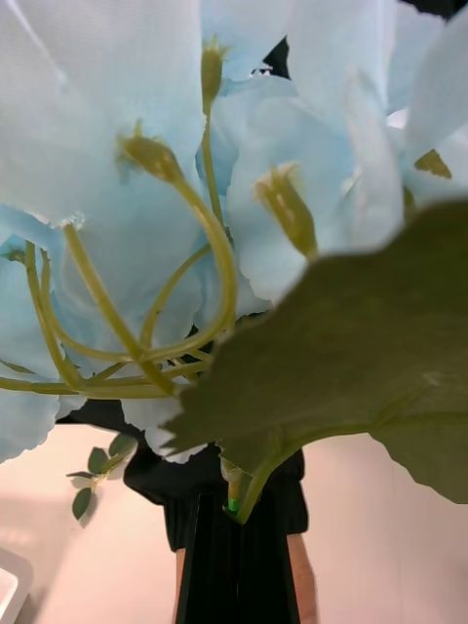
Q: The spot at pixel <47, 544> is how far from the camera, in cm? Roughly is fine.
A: Around 52 cm.
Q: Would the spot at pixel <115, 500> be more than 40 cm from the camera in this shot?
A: yes
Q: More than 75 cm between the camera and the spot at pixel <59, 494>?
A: no
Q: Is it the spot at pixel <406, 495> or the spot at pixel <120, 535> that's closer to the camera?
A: The spot at pixel <406, 495>, it seems.
